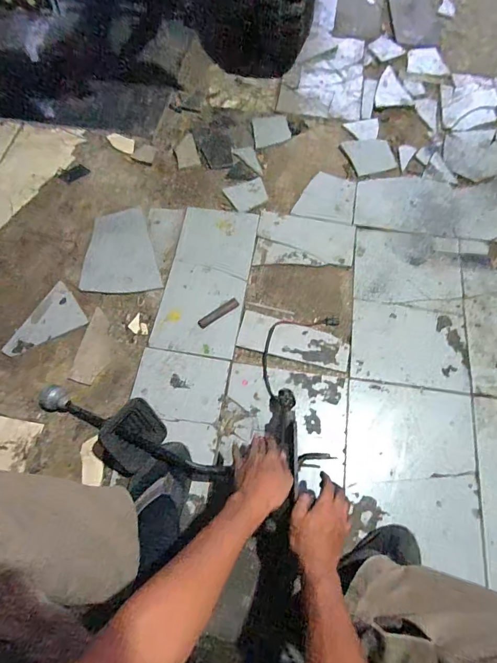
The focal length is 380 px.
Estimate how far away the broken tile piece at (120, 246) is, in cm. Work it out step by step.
Edge pixels: (125, 209), (125, 294)
Physical size ≈ 20.8 cm
Size in pixels = 294 - 209 = 85 px
Distance from the camera = focal length × physical size / size in pixels = 380 × 20.8 / 85 = 93.0 cm
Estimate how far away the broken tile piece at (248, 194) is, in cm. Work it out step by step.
Edge pixels: (226, 199), (264, 186)
Physical size ≈ 10.8 cm
Size in pixels = √((264 - 226)² + (199 - 186)²) = 40 px
Distance from the camera = focal length × physical size / size in pixels = 380 × 10.8 / 40 = 102.6 cm
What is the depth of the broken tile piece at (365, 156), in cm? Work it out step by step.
Edge pixels: (345, 156), (394, 156)
Physical size ≈ 13.7 cm
Size in pixels = 394 - 345 = 49 px
Distance from the camera = focal length × physical size / size in pixels = 380 × 13.7 / 49 = 106.2 cm
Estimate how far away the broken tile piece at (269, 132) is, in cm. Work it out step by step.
Edge pixels: (253, 136), (290, 130)
Physical size ≈ 10.9 cm
Size in pixels = √((290 - 253)² + (136 - 130)²) = 37 px
Distance from the camera = focal length × physical size / size in pixels = 380 × 10.9 / 37 = 111.9 cm
